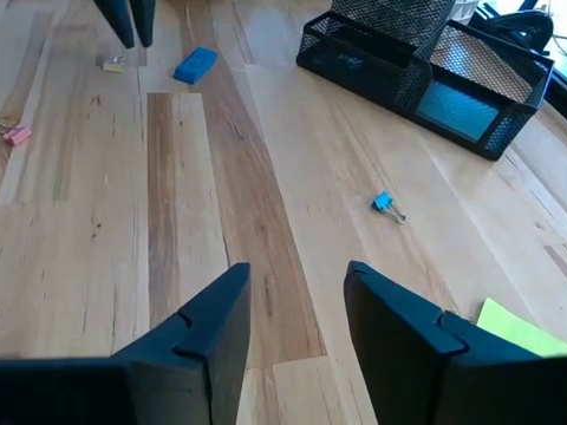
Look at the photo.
1. tcp to the dark organizer at (455, 78) along the approach axis, how far
A: 144 mm
B: 316 mm
C: 66 mm
B: 316 mm
2. Which is nearer to the fingertips of the gripper, the pink clip at (19, 133) or the tiny blue binder clip at (384, 206)?
A: the tiny blue binder clip
B: the pink clip
A: the tiny blue binder clip
3. Before grasping the dark organizer at (455, 78), what lateral and vertical alignment move is needed?
A: 178 mm to the right, 47 mm up
B: 178 mm to the right, 47 mm down
C: 178 mm to the left, 47 mm up
D: 178 mm to the left, 47 mm down
A: 178 mm to the right, 47 mm up
